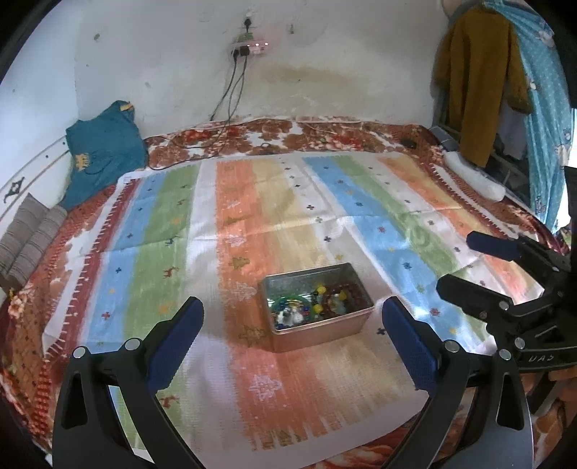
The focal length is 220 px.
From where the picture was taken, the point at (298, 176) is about 26.1 inches away.
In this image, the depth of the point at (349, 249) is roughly 17.2 inches.
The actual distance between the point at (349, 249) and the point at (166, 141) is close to 35.6 inches.
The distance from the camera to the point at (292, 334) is 9.8 inches.
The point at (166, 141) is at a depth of 32.1 inches.
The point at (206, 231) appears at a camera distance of 18.0 inches.
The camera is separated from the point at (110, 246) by 15.6 inches.
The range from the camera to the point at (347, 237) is 18.1 inches.
